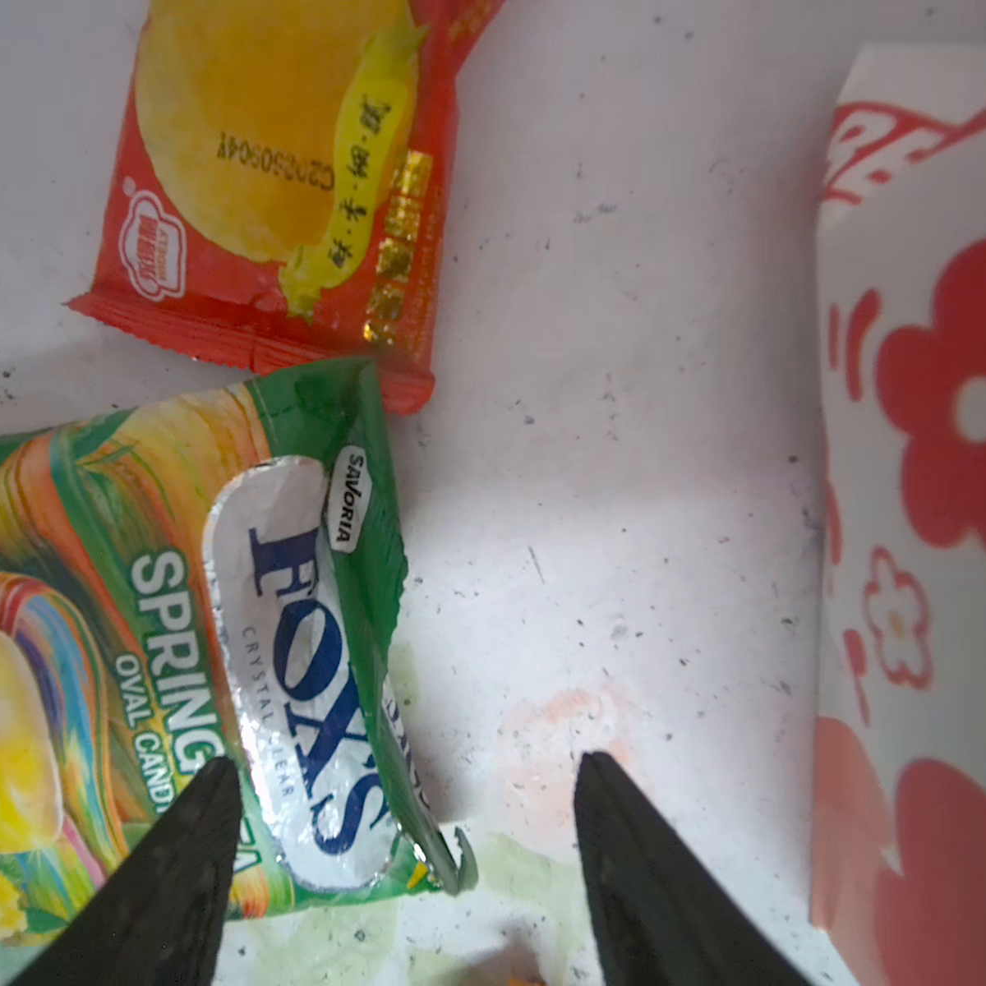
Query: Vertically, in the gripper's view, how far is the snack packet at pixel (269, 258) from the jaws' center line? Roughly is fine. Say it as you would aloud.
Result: Seventy-three millimetres up
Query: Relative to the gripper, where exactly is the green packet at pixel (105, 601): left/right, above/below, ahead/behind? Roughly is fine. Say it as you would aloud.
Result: Sixty-one millimetres to the left, sixteen millimetres up, twenty-nine millimetres forward
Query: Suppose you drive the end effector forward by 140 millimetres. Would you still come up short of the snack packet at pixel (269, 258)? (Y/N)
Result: N
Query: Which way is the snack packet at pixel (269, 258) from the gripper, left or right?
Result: Left
